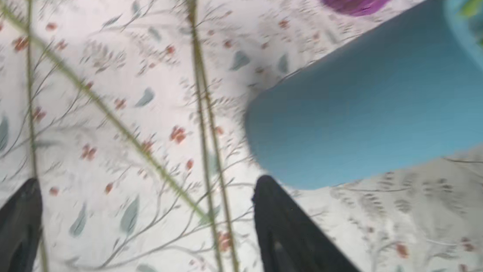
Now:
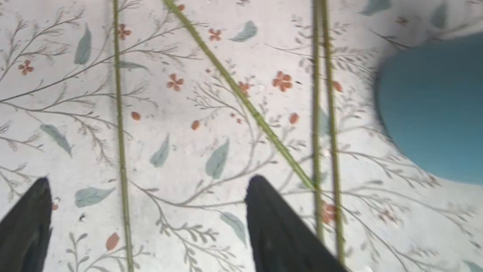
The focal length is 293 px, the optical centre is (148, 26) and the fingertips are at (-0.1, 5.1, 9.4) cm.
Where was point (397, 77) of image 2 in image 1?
[259, 114]
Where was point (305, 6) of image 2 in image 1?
[189, 69]
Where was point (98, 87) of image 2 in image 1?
[16, 171]
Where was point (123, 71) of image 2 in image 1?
[40, 151]
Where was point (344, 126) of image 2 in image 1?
[228, 162]
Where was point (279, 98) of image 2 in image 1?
[177, 149]
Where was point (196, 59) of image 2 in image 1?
[105, 128]
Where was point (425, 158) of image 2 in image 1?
[289, 174]
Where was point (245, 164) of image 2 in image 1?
[154, 215]
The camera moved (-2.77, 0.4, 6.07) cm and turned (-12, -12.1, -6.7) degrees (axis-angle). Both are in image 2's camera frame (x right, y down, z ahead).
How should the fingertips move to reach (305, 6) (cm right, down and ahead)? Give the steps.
Same point in image 1: (189, 69)
Lens distortion: small
With the camera's turn undone = (189, 69) rotated by (12, 12.1, 6.7) degrees = (252, 16)
Shift in x = 252 - 305 = -53 px
Pixels from centre = 252 - 148 = 104 px
Depth = (focal length × move right - pixels from centre × move ahead) / shift = (293 × (-2.77) - 104 × 6.07) / (-53) = (-811.61 - 631.28) / (-53) = -1442.89 / (-53) = 27.2 cm
Right of the camera ≈ 14.6 cm
Down from the camera ≈ -1.7 cm
From the fingertips = (right, down, depth) - fingertips = (14.6, -1.7, 27.2) - (-0.1, 5.1, 9.4) = (14.7, -6.8, 17.8) cm
Between the fingers? no
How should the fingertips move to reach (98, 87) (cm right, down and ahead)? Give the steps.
Same point in image 1: (16, 171)
Lens distortion: small
With the camera's turn undone = (16, 171) rotated by (12, 12.1, 6.7) degrees = (81, 83)
Shift in x = 81 - 98 = -17 px
Pixels from centre = 81 - 148 = -67 px
Depth = (focal length × move right - pixels from centre × move ahead) / shift = (293 × (-2.77) - (-67) × 6.07) / (-17) = (-811.61 - (-406.69)) / (-17) = -404.92 / (-17) = 23.8 cm
Right of the camera ≈ -4.1 cm
Down from the camera ≈ 4.7 cm
From the fingertips = (right, down, depth) - fingertips = (-4.1, 4.7, 23.8) - (-0.1, 5.1, 9.4) = (-4.0, -0.4, 14.4) cm
Between the fingers? no
